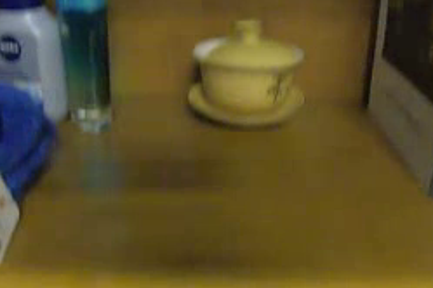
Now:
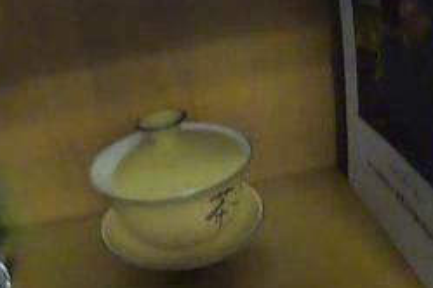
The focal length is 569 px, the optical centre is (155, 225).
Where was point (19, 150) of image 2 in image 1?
[138, 36]
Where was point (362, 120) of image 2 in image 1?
[382, 58]
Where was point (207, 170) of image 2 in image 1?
[274, 57]
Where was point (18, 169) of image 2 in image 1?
[133, 50]
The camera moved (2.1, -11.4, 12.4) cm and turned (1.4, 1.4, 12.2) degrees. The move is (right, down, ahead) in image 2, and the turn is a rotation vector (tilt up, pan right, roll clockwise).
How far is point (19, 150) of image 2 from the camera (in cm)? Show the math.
In image 1: (138, 36)
Lens distortion: too large to triangulate
Depth ≈ 36.7 cm
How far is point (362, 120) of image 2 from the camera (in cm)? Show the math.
In image 1: (382, 58)
Lens distortion: too large to triangulate
Depth ≈ 31.6 cm
